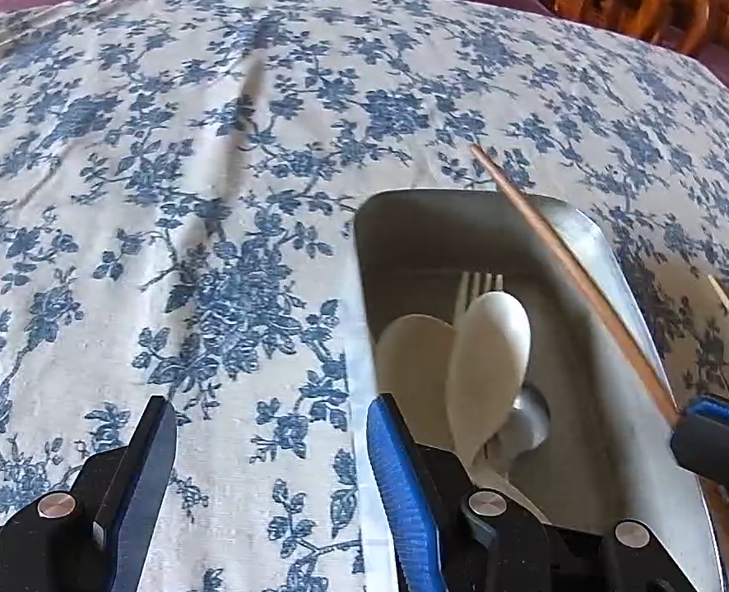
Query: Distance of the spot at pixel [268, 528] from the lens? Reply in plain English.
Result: Close to 17.2 cm.
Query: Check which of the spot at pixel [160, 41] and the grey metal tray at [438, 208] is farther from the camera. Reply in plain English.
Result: The spot at pixel [160, 41] lies farther out.
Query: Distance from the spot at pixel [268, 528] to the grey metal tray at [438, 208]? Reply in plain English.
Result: ~15.0 cm
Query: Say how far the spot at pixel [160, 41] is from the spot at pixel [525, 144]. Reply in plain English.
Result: They're about 32.6 cm apart.
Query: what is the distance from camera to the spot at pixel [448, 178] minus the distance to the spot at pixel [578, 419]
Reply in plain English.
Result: It's 9.3 cm farther away.
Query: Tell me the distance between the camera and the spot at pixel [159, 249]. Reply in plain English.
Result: Roughly 24.3 cm from the viewpoint.
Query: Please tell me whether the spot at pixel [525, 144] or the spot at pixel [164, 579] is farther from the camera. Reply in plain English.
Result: It would be the spot at pixel [525, 144].
